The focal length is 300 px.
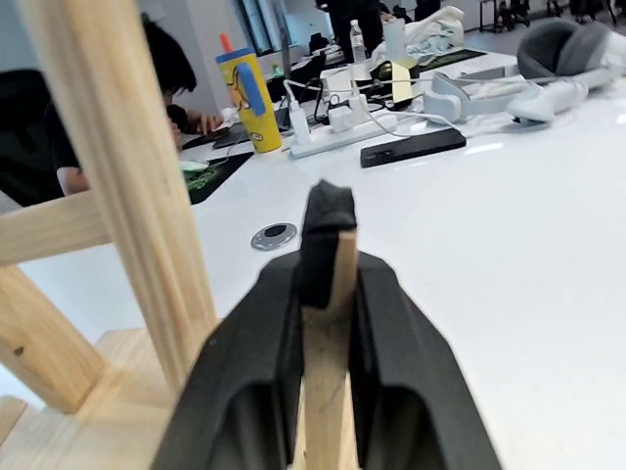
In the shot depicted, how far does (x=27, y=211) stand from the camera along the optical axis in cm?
13.8

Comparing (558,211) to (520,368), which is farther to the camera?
(558,211)

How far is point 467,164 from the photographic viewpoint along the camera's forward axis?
0.385 m

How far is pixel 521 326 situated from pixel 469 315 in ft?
0.097

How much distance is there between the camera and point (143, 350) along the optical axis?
0.237m

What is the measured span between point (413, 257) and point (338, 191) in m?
0.200

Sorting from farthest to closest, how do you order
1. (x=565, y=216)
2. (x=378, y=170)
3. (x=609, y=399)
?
(x=378, y=170) → (x=565, y=216) → (x=609, y=399)

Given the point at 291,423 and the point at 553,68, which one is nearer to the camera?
the point at 291,423

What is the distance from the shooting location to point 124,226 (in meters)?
0.118

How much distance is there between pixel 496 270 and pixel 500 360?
0.259ft

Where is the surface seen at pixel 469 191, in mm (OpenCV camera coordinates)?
(167, -62, 330)

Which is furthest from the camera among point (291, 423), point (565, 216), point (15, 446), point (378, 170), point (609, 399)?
point (378, 170)

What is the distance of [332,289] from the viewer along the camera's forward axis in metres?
0.072

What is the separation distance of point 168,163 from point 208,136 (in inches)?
35.68

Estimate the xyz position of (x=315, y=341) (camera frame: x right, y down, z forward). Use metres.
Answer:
(-0.001, 0.024, 0.078)

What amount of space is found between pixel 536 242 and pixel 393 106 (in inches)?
23.98

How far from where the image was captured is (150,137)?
10.9 cm

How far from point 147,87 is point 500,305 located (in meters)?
0.228

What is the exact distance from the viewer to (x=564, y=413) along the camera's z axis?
0.472ft

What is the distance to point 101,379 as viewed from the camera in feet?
0.726

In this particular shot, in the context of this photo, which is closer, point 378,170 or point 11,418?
point 11,418

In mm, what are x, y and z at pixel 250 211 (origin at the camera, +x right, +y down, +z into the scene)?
(-94, -51, 413)

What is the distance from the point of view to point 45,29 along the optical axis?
8.6 centimetres
